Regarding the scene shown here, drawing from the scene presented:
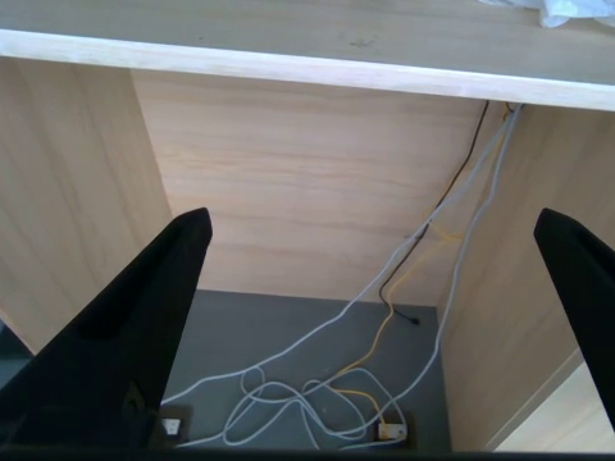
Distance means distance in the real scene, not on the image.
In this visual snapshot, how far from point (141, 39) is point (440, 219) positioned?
0.826 meters

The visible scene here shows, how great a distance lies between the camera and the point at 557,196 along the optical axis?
60.8 centimetres

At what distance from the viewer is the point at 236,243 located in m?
1.123

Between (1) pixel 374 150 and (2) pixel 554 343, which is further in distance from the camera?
(1) pixel 374 150

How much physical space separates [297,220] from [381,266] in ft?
0.872

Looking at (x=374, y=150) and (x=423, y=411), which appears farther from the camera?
(x=423, y=411)

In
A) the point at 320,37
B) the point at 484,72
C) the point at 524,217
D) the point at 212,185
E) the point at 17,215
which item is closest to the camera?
the point at 484,72

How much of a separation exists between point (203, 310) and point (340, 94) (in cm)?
73.9

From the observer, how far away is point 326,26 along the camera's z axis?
0.315m

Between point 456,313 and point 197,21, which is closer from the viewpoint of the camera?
point 197,21

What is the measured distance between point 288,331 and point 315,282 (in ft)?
0.500

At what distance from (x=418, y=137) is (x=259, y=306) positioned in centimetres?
66.6

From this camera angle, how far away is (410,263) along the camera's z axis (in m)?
1.103

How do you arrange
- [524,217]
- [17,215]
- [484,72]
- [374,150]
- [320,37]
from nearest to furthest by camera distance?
[484,72] → [320,37] → [17,215] → [524,217] → [374,150]

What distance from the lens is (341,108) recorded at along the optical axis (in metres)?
0.818

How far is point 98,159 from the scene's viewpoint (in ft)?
2.433

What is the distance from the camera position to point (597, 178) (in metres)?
0.517

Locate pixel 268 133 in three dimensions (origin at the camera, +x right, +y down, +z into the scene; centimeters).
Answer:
(-7.5, -19.4, 87.6)

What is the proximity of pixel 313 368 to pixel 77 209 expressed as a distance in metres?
0.682

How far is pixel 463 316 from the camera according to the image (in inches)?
38.34

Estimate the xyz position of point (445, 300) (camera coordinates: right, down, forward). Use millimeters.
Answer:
(379, 192, 1128)

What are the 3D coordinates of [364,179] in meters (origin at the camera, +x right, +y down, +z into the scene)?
(0.129, -0.110, 0.931)

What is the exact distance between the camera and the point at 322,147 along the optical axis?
88.7cm
